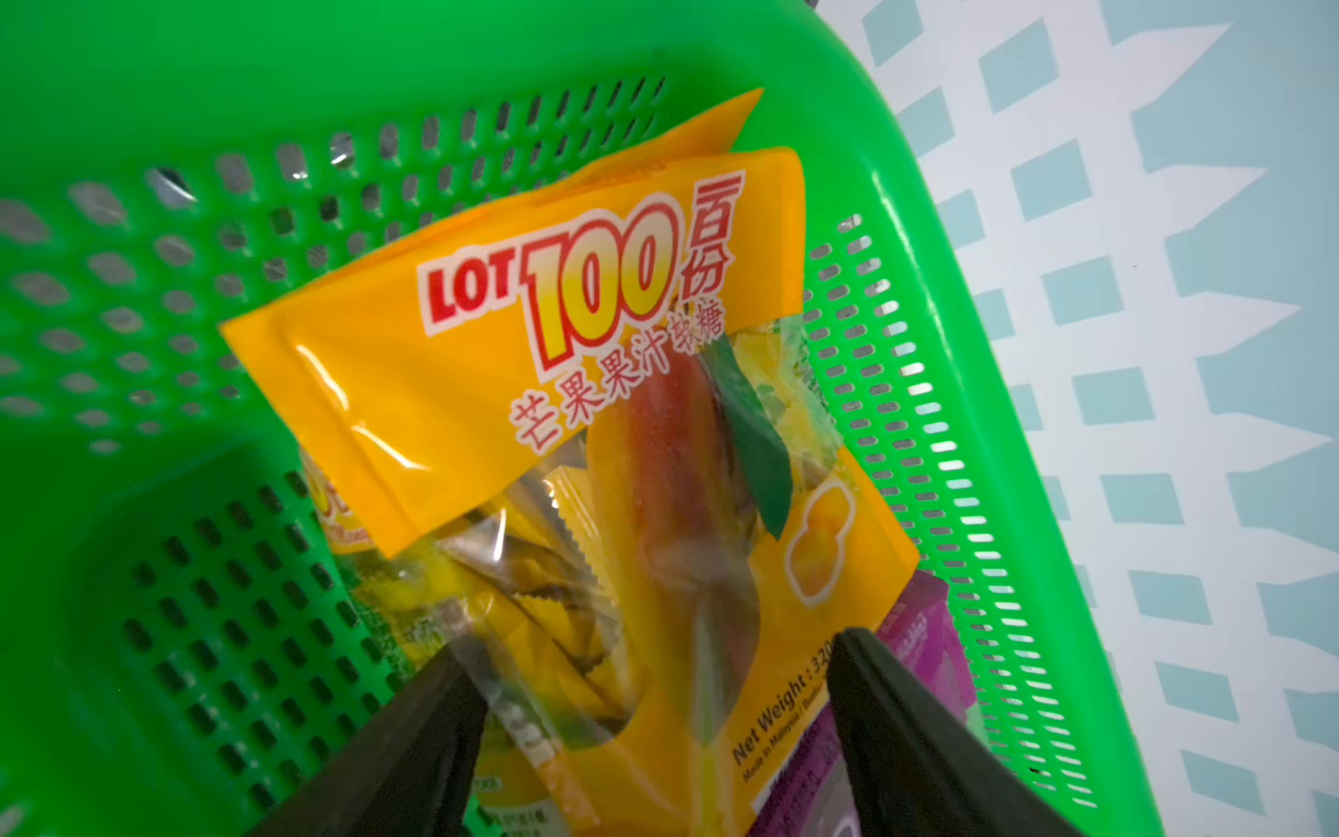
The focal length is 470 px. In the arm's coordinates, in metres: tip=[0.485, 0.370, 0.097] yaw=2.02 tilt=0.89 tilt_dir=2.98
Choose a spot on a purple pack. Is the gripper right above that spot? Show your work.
Purple pack: pixel (811, 803)
Going straight down, the gripper lands at: (633, 660)
Gap right in the picture ≈ 0.056 m
Gap up in the picture ≈ -0.039 m
Picture right, in the arm's axes = (cos(yaw), sin(yaw)) = (cos(2.02), sin(2.02)) = (-0.434, 0.901)
Picture up, in the arm's axes = (-sin(yaw), cos(yaw)) = (-0.901, -0.434)
Move = gap right × picture right + gap up × picture up = 0.056 × (-0.434, 0.901) + (-0.039) × (-0.901, -0.434) = (0.011, 0.067) m
New position = tip + move = (0.485, 0.370) + (0.011, 0.067) = (0.496, 0.437) m
Distance to move = √(0.011² + 0.067²) = 0.068 m
Lined up (within 0.02 m)? 0.068 ≥ 0.02, so no
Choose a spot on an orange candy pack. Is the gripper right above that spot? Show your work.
Orange candy pack: pixel (541, 385)
Going straight down, the gripper lands at: (633, 660)
Gap right in the picture ≈ -0.025 m
Gap up in the picture ≈ 0.055 m
Picture right, in the arm's axes = (cos(yaw), sin(yaw)) = (cos(2.02), sin(2.02)) = (-0.434, 0.901)
Picture up, in the arm's axes = (-sin(yaw), cos(yaw)) = (-0.901, -0.434)
Move = gap right × picture right + gap up × picture up = -0.025 × (-0.434, 0.901) + 0.055 × (-0.901, -0.434) = (-0.039, -0.046) m
New position = tip + move = (0.485, 0.370) + (-0.039, -0.046) = (0.446, 0.324) m
Distance to move = √((-0.039)² + (-0.046)²) = 0.060 m
Lined up (within 0.02 m)? 0.060 ≥ 0.02, so no
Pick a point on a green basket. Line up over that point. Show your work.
Green basket: pixel (225, 144)
Going straight down, the gripper lands at: (633, 660)
Gap right in the picture ≈ -0.080 m
Gap up in the picture ≈ 0.082 m
Picture right, in the arm's axes = (cos(yaw), sin(yaw)) = (cos(2.02), sin(2.02)) = (-0.434, 0.901)
Picture up, in the arm's axes = (-sin(yaw), cos(yaw)) = (-0.901, -0.434)
Move = gap right × picture right + gap up × picture up = -0.080 × (-0.434, 0.901) + 0.082 × (-0.901, -0.434) = (-0.039, -0.108) m
New position = tip + move = (0.485, 0.370) + (-0.039, -0.108) = (0.446, 0.262) m
Distance to move = √((-0.039)² + (-0.108)²) = 0.115 m
Lined up before moving (within 0.02 m)? 0.115 ≥ 0.02, so no
